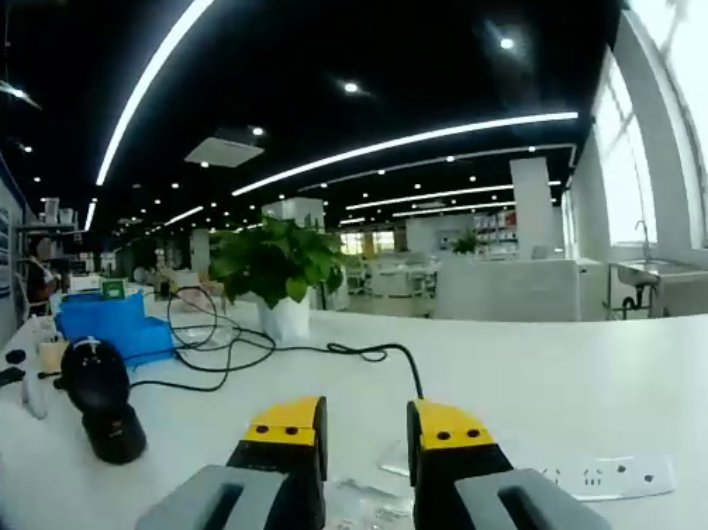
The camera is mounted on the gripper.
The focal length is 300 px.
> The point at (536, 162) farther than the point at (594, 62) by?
2.46 m.
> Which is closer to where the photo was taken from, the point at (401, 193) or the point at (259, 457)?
The point at (259, 457).
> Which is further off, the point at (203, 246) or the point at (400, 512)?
The point at (203, 246).
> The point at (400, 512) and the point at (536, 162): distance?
5.47 m.
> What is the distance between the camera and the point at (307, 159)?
4.60 m.
